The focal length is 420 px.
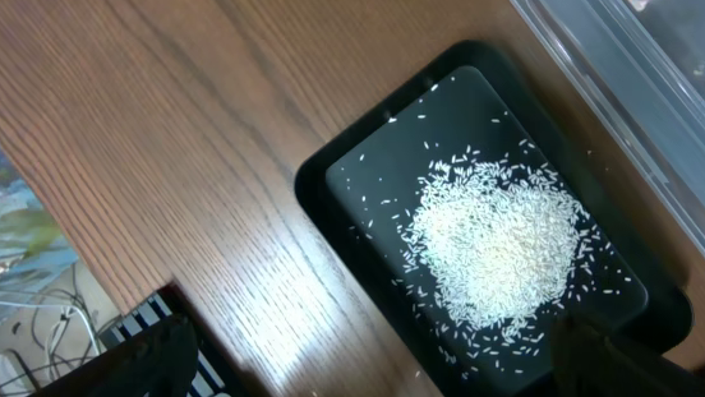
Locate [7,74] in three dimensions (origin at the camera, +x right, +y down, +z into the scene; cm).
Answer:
(-33.3, -12.0, 40.8)

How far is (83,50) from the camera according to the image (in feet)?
1.29

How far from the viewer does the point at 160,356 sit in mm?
93

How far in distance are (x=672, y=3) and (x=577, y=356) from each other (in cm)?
34.0

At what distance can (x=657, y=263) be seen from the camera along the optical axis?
318 millimetres

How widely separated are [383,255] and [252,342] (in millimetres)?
147

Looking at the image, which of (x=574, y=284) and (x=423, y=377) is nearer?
(x=574, y=284)

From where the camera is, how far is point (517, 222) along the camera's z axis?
1.105 feet

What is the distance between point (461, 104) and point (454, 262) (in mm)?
132

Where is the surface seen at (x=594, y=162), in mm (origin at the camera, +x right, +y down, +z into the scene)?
(196, -29, 325)

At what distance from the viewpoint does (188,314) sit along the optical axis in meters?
0.39

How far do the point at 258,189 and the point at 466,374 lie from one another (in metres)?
0.24

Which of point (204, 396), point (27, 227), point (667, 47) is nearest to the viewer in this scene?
point (667, 47)

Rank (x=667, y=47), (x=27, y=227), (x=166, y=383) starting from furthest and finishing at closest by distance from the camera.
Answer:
(x=27, y=227)
(x=667, y=47)
(x=166, y=383)

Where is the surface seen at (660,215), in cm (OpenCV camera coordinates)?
(24.7, 1.3, 32.0)

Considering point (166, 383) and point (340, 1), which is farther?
point (340, 1)

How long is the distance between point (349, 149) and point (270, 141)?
72 mm

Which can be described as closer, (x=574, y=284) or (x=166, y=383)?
(x=166, y=383)

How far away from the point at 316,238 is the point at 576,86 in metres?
0.25

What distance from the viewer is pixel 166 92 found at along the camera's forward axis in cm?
38.1

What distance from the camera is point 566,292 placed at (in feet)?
1.10

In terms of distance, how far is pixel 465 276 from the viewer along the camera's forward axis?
34.7 cm

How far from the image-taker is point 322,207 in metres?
0.36
